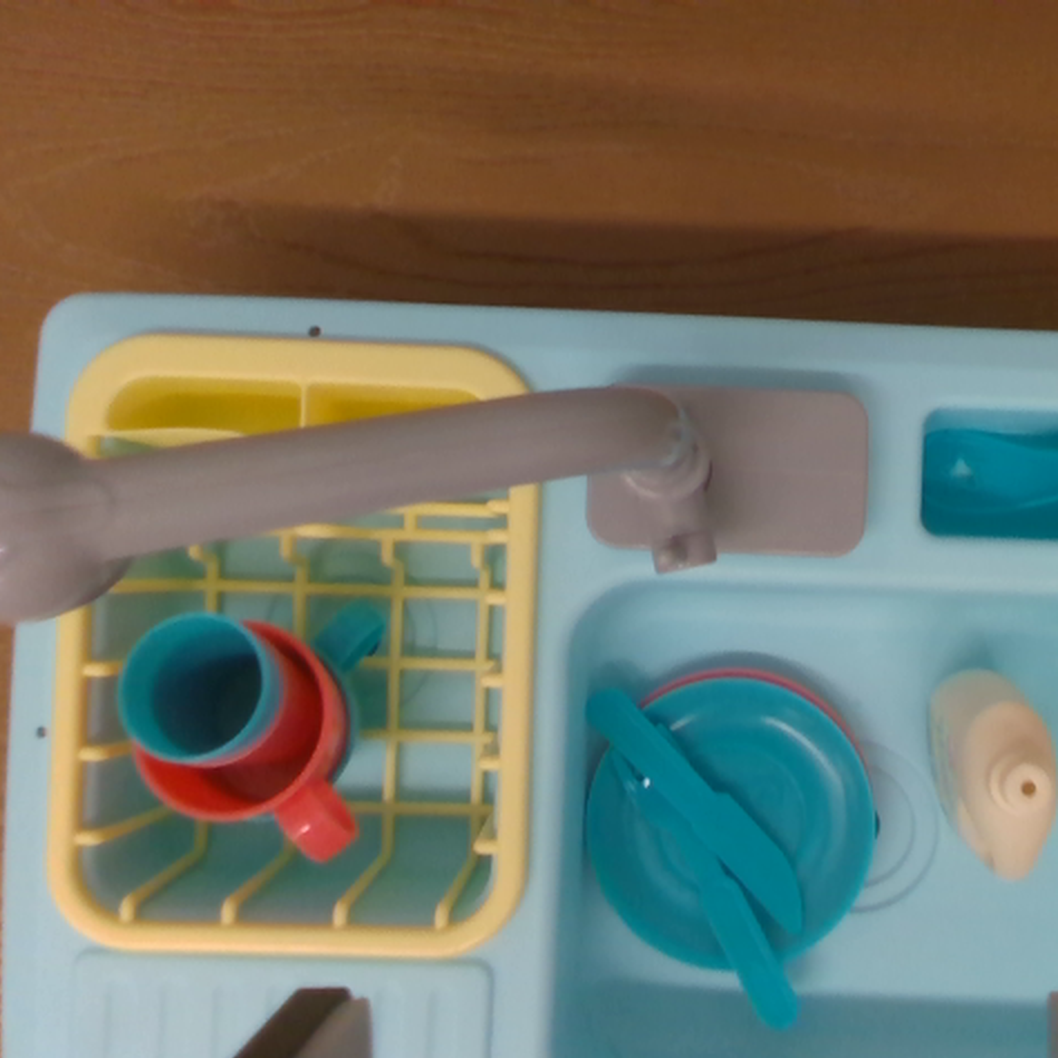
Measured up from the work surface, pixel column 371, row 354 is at 10.6 centimetres.
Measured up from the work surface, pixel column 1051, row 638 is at 3.9 centimetres.
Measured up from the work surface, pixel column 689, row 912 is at 5.3 centimetres.
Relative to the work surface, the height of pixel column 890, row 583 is 9.9 centimetres.
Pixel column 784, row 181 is 0.0 centimetres above the work surface.
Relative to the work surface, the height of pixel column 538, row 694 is 10.3 centimetres.
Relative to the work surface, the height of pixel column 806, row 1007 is 4.8 centimetres.
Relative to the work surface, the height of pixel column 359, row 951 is 11.1 centimetres.
